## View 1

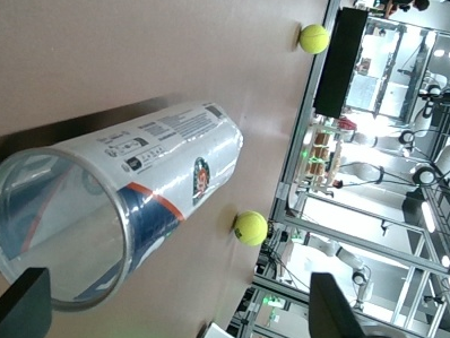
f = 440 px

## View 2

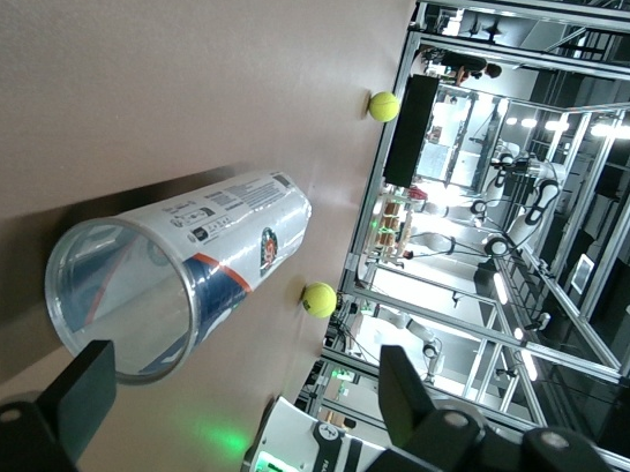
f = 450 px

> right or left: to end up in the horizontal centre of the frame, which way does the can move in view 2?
right
